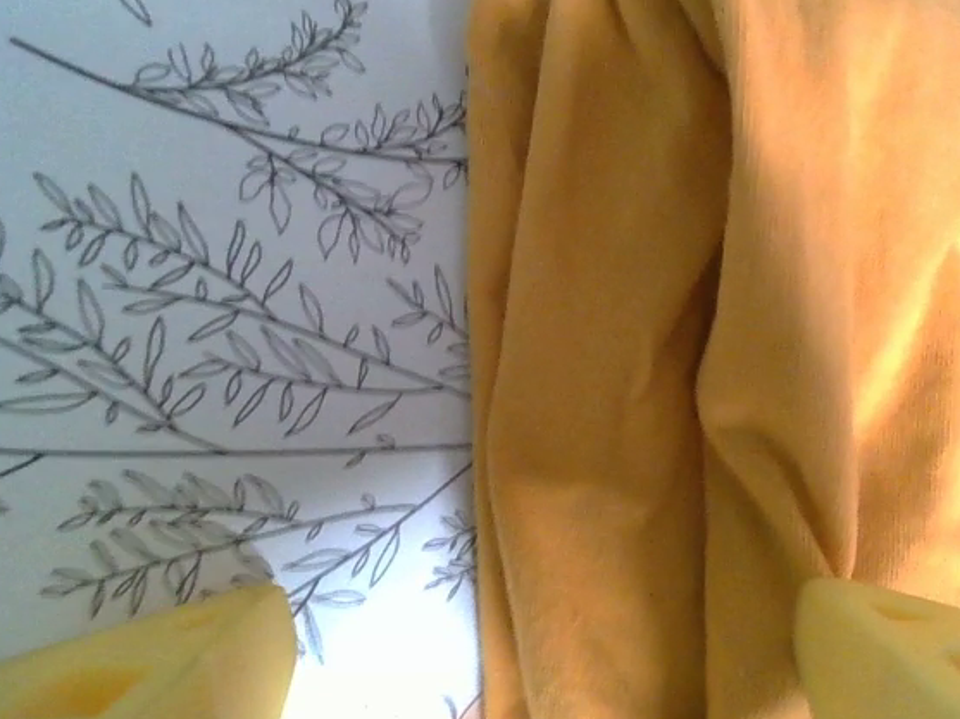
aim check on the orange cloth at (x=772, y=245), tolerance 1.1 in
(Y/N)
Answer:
N
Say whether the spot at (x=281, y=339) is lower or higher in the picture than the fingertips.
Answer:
higher
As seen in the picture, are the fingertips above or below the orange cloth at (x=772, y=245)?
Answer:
below
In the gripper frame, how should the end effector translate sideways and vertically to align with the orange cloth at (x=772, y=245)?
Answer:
1.3 in right, 1.8 in up
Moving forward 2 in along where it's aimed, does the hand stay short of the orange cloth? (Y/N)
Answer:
N
